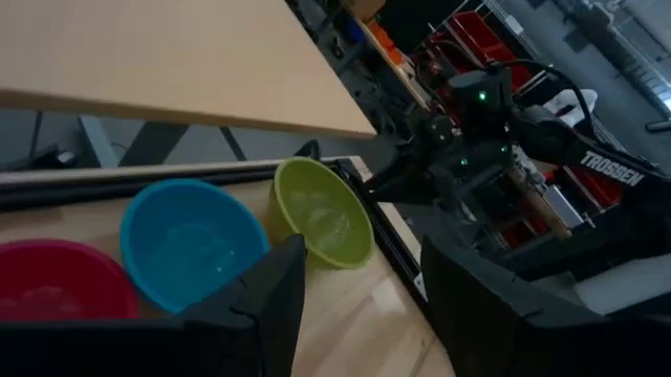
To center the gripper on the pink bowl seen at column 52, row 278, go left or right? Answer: Left.
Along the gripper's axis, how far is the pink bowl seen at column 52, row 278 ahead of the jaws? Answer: 12.2 centimeters.
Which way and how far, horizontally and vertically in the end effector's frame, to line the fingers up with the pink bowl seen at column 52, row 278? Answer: 22.9 centimeters to the left / 9.5 centimeters down.
